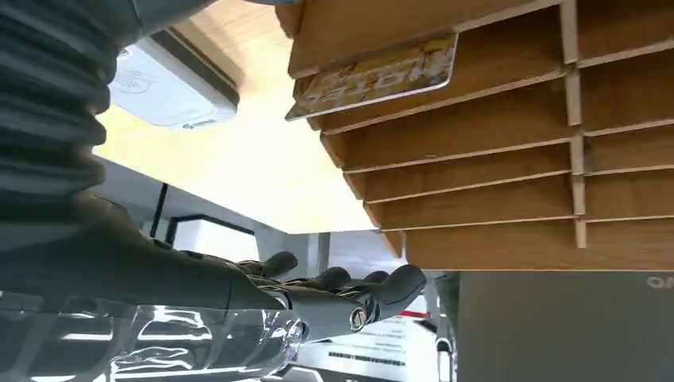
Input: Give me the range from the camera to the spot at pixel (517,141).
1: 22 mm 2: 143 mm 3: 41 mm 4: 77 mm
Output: 2: 143 mm
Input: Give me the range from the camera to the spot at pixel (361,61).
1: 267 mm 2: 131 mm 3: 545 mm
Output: 2: 131 mm
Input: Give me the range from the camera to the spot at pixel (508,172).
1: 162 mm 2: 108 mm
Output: 1: 162 mm
